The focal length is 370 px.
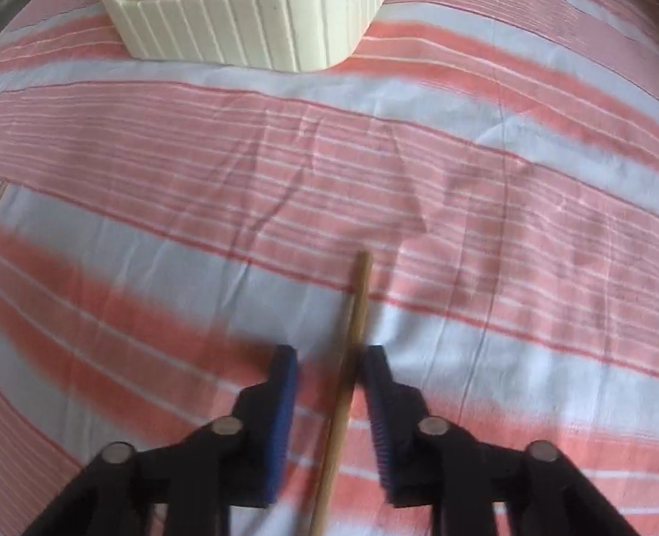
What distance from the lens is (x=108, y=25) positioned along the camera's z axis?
0.21 meters

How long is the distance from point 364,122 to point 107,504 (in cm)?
16.4

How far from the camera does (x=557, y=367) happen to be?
11.6 centimetres

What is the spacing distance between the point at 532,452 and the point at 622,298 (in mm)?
106

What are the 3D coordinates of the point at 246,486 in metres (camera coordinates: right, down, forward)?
(-0.017, 0.045, 0.065)

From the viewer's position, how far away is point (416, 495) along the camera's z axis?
63 millimetres

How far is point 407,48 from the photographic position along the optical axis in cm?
16.9

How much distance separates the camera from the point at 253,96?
16.4 cm

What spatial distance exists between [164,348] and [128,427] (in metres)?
0.04

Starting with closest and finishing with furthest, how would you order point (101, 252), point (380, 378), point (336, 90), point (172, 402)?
point (380, 378) → point (172, 402) → point (101, 252) → point (336, 90)

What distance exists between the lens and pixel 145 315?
5.22 inches

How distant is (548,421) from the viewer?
109 mm

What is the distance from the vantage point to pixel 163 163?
6.11 inches

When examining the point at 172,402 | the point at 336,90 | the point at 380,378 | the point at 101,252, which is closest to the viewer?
the point at 380,378

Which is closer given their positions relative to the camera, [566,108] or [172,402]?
[172,402]

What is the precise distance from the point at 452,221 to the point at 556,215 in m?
0.05

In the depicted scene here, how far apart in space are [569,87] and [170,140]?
8.68 inches

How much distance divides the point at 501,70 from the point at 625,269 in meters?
0.12

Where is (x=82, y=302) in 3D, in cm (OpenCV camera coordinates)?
(-10.9, 1.6, 13.5)

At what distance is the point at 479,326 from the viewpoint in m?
0.12

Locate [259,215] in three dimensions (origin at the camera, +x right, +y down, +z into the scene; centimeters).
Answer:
(-2.8, -2.1, 14.3)

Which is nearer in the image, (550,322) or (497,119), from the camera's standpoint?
(550,322)

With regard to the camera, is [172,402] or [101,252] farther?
[101,252]
